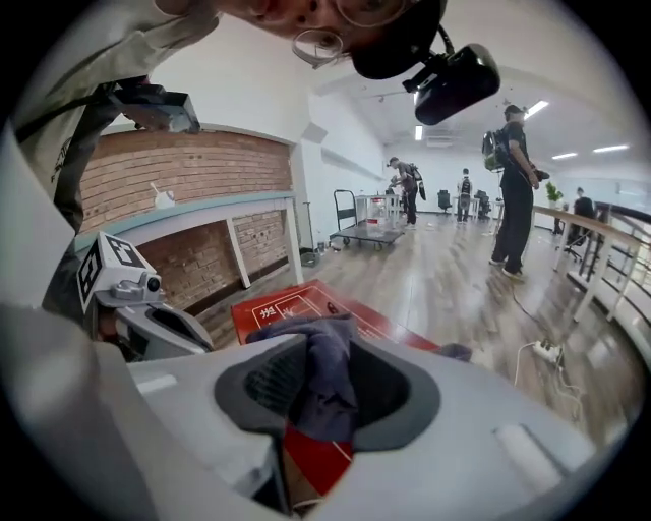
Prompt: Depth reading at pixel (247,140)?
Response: about 116.9 centimetres

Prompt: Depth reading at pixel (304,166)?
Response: about 168.1 centimetres

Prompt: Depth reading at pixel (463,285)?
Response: about 105.3 centimetres

